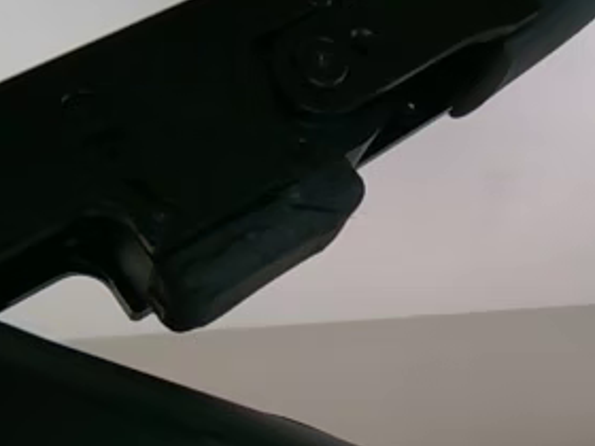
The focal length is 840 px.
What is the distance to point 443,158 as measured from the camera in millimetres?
554

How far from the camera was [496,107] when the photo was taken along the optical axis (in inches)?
20.09

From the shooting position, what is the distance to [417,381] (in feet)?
2.60

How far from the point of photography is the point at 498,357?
809mm

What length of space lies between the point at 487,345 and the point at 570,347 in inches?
3.57

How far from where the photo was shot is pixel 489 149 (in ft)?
1.81

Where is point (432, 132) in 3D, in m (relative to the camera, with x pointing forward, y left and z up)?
(0.528, -0.086, 0.057)

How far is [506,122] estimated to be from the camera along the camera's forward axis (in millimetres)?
525

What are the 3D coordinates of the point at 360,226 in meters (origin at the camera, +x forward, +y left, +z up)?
(0.625, -0.048, -0.003)

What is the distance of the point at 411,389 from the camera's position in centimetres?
78.7

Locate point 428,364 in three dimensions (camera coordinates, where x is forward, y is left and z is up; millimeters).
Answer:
(797, -127, -137)

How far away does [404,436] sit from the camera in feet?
2.53

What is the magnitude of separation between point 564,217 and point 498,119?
16.1 centimetres

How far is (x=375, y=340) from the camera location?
2.620 ft
